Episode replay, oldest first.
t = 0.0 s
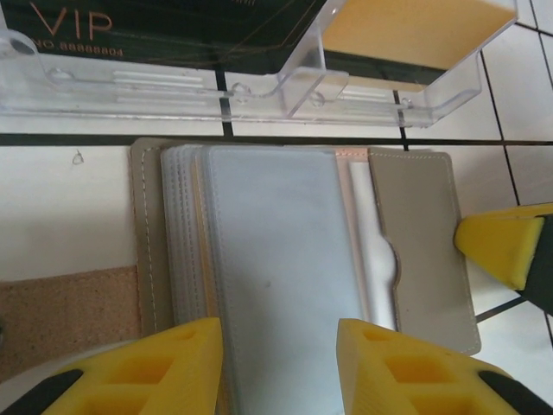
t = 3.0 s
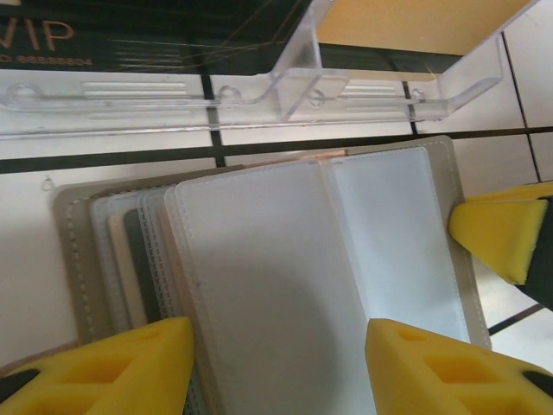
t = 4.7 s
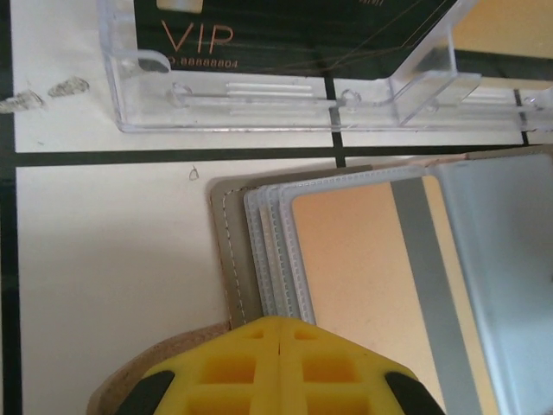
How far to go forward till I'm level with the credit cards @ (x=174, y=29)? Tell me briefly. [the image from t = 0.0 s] 5.3cm ahead.
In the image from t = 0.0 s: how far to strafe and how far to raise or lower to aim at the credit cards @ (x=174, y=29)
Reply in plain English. 3.4cm left and 7.5cm up to line up with the credit cards @ (x=174, y=29).
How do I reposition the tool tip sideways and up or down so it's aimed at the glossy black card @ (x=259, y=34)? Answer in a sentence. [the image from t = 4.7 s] Translate 0.6cm left and 7.4cm up.
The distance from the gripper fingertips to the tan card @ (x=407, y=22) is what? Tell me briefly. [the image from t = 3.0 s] Around 11.4cm to the tan card @ (x=407, y=22).
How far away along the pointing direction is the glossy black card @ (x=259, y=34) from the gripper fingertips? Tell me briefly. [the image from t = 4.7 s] Around 4.1cm to go.
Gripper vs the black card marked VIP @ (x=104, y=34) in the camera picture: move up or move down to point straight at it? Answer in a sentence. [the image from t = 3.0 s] Move up in the image.
